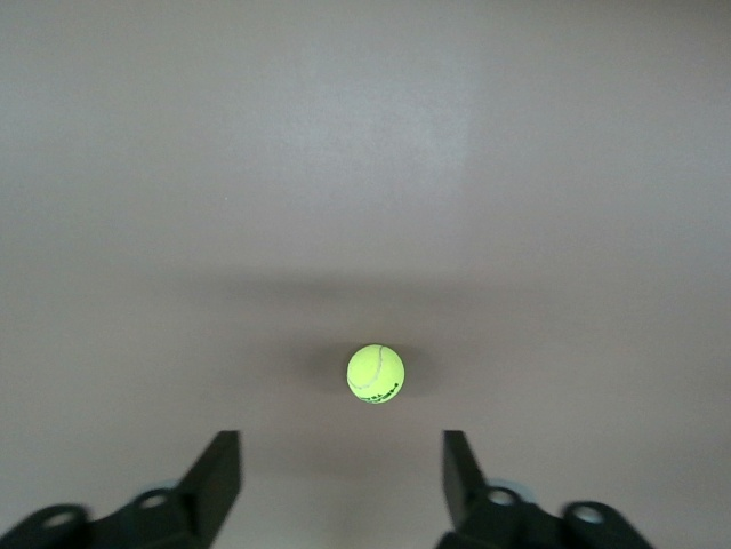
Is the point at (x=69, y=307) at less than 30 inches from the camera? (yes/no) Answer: Yes.
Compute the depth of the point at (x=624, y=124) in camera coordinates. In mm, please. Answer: 506 millimeters.
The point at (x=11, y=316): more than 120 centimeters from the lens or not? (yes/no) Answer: No.
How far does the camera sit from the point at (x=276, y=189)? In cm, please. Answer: 51.6 centimeters.
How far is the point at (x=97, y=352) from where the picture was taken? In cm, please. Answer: 55.2 centimeters.
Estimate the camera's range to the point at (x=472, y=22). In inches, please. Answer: 19.0 inches.
